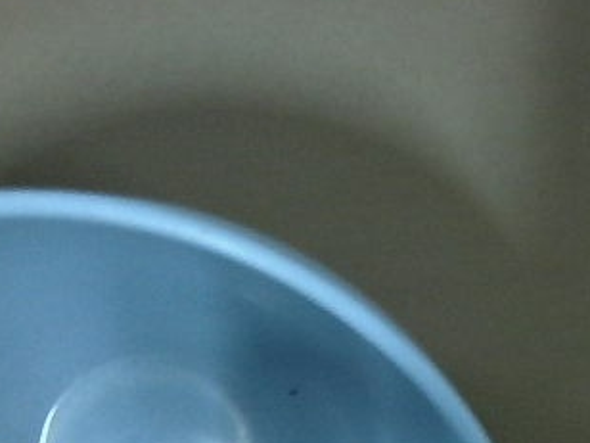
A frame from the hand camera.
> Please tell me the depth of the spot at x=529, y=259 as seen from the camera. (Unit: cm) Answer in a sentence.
It's roughly 16.4 centimetres from the lens.
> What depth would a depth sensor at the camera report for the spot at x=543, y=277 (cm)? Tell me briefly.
About 16.4 centimetres from the camera.
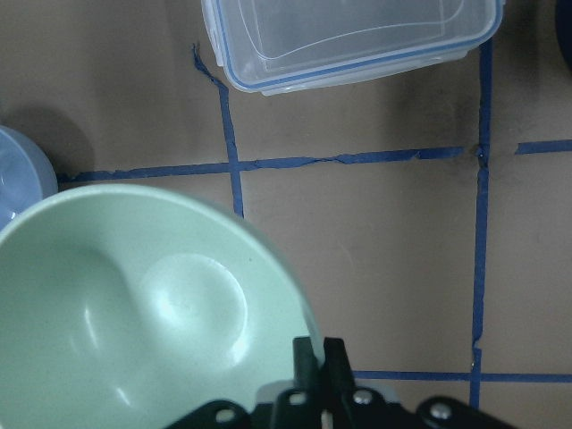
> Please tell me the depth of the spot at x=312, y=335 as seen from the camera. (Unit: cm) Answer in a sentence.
It's roughly 14.5 centimetres from the lens.
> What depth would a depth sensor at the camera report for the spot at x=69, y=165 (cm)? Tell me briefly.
About 44.5 centimetres from the camera.
